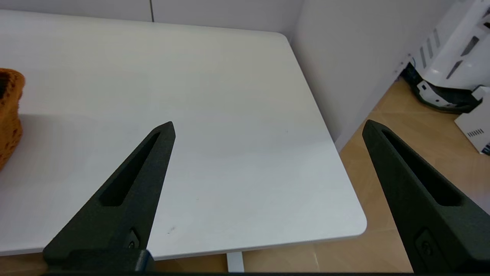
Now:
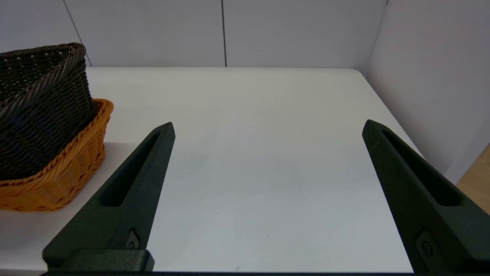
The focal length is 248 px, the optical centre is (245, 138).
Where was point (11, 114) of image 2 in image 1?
out of view
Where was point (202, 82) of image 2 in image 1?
[127, 41]
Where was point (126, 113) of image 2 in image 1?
[39, 78]
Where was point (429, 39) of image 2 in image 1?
[337, 19]
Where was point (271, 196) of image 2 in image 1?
[199, 163]
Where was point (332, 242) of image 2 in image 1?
[247, 197]
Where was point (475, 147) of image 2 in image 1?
[356, 117]
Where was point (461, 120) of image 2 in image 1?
[350, 95]
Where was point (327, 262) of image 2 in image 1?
[242, 213]
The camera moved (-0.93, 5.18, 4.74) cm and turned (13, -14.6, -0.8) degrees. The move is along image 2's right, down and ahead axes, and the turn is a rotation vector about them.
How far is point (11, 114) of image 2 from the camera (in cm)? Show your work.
Same point in image 1: out of view, so can't triangulate
Depth ≈ 24.7 cm
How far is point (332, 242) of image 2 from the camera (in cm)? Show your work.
Same point in image 1: (247, 197)
Lens distortion: small
With the camera's turn undone = (247, 197) rotated by (-13, 14.6, 0.8) degrees = (314, 265)
Parallax in y = 265 - 242 = 23 px
Pixels from centre = 265 - 138 = 127 px
Depth = (focal length · move down - pixels from centre · move ahead) / parallax = (248 · 5.18 - 127 · 4.74) / 23 = (1284.64 - 601.98) / 23 = 682.66 / 23 = 29.7 cm
